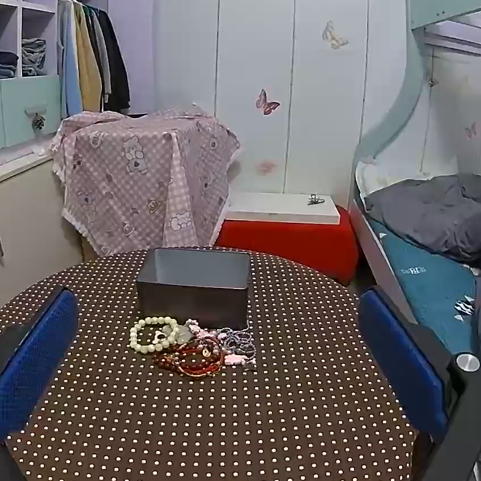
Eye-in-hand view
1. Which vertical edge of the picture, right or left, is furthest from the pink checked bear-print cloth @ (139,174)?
right
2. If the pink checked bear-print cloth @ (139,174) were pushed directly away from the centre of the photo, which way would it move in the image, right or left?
left
